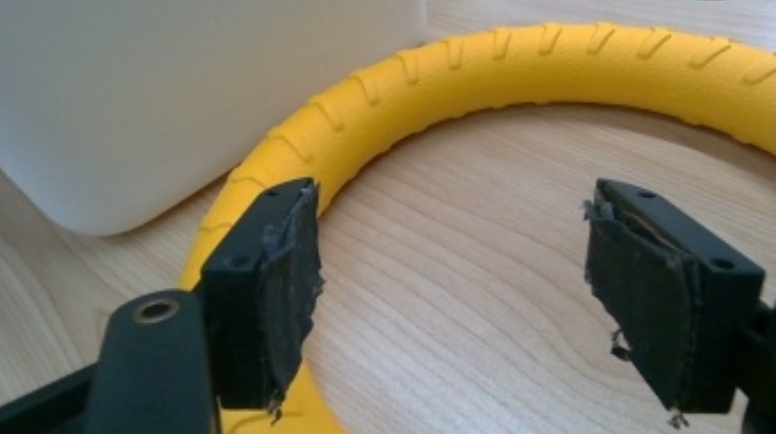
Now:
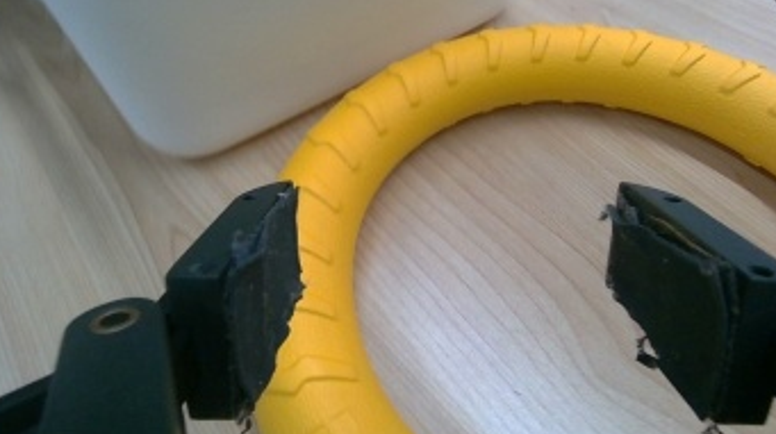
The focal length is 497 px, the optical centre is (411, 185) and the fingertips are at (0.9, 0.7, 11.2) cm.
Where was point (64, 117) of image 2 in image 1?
out of view
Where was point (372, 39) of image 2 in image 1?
[285, 82]
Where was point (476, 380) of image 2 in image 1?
[455, 400]
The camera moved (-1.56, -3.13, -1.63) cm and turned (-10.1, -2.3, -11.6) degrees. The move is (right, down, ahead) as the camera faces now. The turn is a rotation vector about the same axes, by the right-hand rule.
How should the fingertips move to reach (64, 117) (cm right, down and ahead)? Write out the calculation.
In image 1: out of view, so can't triangulate
Estimated depth: about 28.0 cm
Right of the camera: about -19.7 cm
Down from the camera: about -3.9 cm
From the fingertips = (right, down, depth) - fingertips = (-19.7, -3.9, 28.0) - (0.9, 0.7, 11.2) = (-20.6, -4.6, 16.8) cm
Would closing now pinch that exact spot? no
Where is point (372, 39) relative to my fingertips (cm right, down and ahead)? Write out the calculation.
In image 1: (285, 82)
Lens distortion: small
Corrected for the turn = (285, 82) rotated by (10.1, 2.3, 11.6) degrees = (333, -35)
Shift in y = -35 - 39 = -74 px
Pixels from centre = -35 - 185 = -220 px
Depth = (focal length * move down - pixels from centre * move ahead) / shift = (497 * (-3.13) - (-220) * (-1.63)) / (-74) = (-1555.61 - 358.6) / (-74) = -1914.21 / (-74) = 25.9 cm
Right of the camera = (x - centre x) * depth / focal length = (372 - 411) * 25.9 / 497 = -2.0 cm
Down from the camera = (y - centre y) * depth / focal length = (39 - 185) * 25.9 / 497 = -7.6 cm
From the fingertips = (right, down, depth) - fingertips = (-2.0, -7.6, 25.9) - (0.9, 0.7, 11.2) = (-2.9, -8.3, 14.7) cm
Would closing now pinch that exact spot? no
